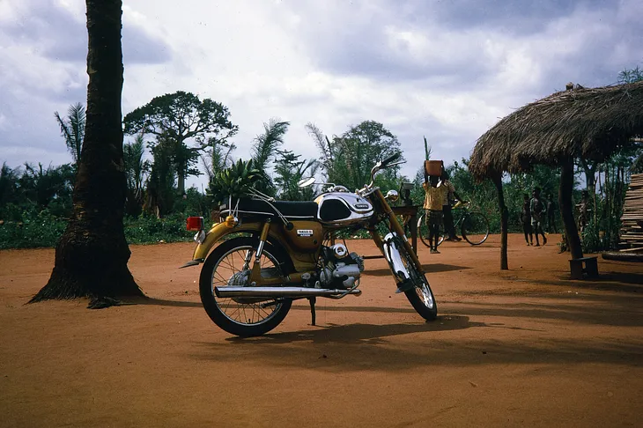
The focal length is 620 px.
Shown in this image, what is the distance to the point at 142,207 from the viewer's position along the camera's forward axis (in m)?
24.7

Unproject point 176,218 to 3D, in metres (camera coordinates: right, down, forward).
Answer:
(-5.49, 0.18, 23.42)

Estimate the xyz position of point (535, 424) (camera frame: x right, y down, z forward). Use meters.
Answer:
(1.06, 1.03, 3.04)

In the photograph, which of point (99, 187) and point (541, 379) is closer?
point (541, 379)

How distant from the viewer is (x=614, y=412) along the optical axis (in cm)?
319

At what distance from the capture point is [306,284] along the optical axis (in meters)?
5.60

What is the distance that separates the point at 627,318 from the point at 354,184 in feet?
57.5

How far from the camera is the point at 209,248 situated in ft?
17.5

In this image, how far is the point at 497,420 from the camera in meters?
3.10

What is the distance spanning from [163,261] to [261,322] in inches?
374

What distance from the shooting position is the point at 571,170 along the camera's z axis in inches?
396

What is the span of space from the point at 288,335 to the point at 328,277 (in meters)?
0.63

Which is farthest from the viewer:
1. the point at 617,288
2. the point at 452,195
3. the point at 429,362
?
the point at 452,195

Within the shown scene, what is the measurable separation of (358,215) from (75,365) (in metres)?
2.76

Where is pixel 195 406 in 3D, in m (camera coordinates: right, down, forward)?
(-0.69, 1.06, 3.41)

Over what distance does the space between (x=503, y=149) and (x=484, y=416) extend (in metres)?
7.44

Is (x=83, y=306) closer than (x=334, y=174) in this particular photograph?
Yes

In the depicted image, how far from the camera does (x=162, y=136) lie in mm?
37219

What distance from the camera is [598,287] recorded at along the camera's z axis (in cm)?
880

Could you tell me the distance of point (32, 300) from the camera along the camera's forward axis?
7637mm

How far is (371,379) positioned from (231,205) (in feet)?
7.36

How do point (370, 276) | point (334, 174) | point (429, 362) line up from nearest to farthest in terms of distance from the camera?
point (429, 362) < point (370, 276) < point (334, 174)
